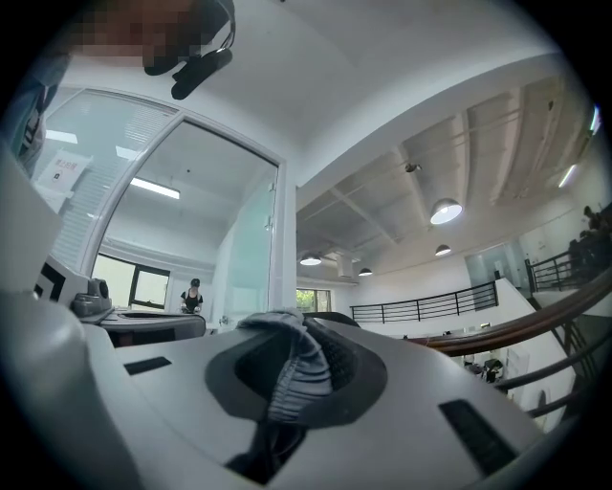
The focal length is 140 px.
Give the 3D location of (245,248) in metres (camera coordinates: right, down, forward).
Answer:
(-0.513, 0.007, 1.209)

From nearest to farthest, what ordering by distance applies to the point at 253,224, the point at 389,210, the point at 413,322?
the point at 253,224 → the point at 389,210 → the point at 413,322

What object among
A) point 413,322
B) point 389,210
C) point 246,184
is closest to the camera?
point 246,184

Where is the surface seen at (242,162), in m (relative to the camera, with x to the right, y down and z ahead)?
(-1.024, -1.420, 2.090)

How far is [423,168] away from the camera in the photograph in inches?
91.43

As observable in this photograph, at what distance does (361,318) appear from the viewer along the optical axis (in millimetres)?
5434

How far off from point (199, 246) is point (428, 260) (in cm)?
654.9

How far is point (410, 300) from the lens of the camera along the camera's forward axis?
4189mm

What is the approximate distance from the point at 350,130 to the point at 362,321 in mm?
6333

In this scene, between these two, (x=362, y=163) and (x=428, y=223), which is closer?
(x=362, y=163)

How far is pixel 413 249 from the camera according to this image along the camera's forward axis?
429.8 centimetres

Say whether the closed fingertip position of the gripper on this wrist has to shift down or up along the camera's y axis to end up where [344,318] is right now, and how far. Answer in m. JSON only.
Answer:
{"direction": "down", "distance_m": 0.156}

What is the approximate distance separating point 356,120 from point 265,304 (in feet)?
4.846

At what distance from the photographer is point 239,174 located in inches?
90.22

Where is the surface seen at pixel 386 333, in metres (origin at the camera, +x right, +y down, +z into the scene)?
(3.177, 3.300, 4.618)

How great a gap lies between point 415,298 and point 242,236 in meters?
5.527

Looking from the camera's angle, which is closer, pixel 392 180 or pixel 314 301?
pixel 392 180

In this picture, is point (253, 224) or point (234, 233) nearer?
point (253, 224)

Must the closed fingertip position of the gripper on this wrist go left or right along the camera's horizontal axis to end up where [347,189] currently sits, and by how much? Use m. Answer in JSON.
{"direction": "right", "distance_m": 0.939}

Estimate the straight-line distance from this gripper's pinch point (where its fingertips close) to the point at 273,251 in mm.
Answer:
771

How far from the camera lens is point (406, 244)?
14.803ft

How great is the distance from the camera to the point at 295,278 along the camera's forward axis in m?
0.879

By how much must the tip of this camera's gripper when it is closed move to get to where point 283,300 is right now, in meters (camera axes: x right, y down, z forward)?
(-0.109, 0.243, 0.677)

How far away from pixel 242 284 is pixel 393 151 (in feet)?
10.251

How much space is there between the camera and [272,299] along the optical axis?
0.751 meters

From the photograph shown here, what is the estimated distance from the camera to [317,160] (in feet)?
3.720

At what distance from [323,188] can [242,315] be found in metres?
1.221
